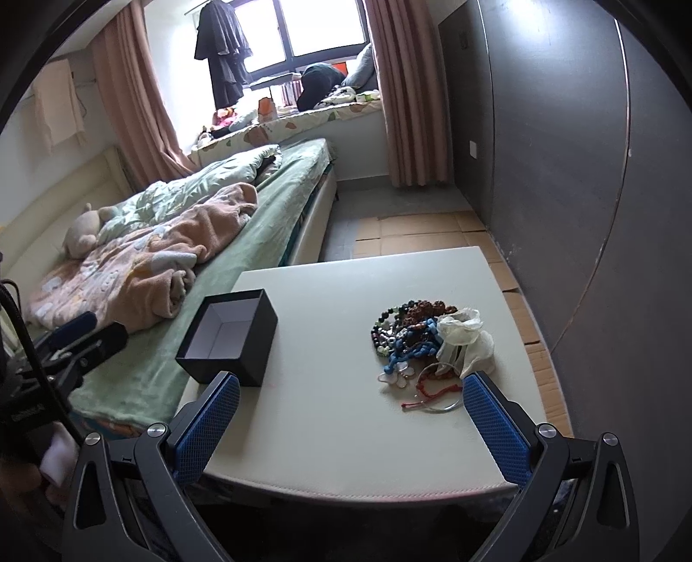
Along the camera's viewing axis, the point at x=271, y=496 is 0.207 meters out.
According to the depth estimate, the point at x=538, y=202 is 0.669 meters from the camera.
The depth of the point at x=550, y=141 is 0.499 meters.
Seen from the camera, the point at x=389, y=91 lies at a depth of 1.213 meters.
